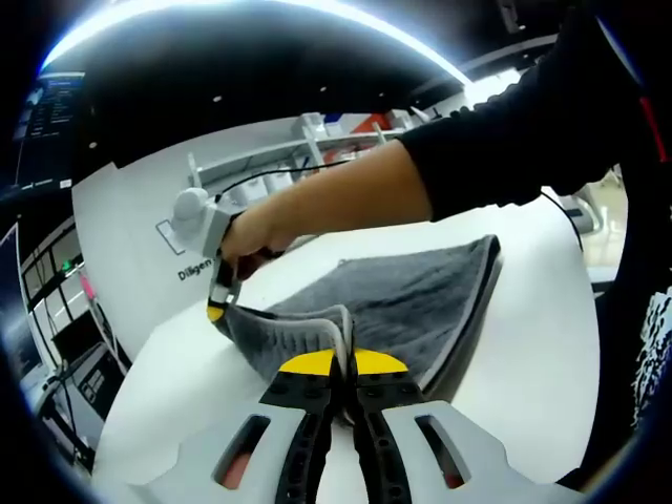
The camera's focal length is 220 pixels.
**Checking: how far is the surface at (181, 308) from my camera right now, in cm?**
204.5 cm

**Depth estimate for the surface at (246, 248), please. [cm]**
24.3 cm

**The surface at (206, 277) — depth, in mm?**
2308 mm

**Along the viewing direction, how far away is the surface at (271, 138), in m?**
2.991 m

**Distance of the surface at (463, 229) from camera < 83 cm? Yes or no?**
Yes

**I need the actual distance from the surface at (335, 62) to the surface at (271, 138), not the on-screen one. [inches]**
59.1 in

